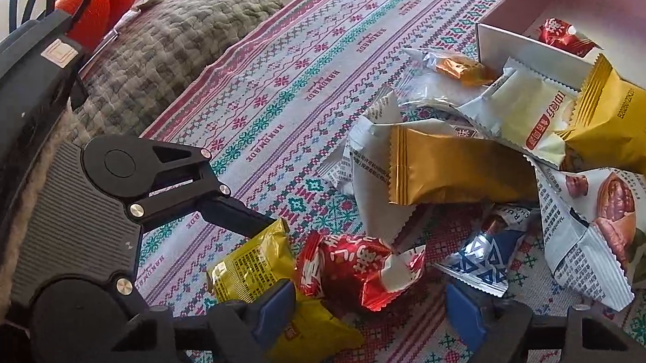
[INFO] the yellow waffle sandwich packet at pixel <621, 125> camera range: 0.123 m
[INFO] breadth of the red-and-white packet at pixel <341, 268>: 0.031 m
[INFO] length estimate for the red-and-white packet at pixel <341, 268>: 0.060 m
